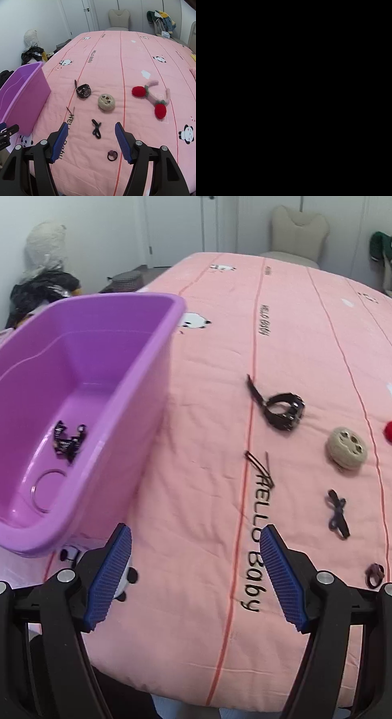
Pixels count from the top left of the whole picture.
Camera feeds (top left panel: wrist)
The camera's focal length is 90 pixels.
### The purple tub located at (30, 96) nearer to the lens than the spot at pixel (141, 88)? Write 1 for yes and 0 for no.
1

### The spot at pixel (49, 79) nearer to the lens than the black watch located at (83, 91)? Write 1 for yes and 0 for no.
0

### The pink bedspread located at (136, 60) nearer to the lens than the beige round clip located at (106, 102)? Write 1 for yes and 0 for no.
0

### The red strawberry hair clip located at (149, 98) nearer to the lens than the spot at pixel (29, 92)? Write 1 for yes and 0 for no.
0

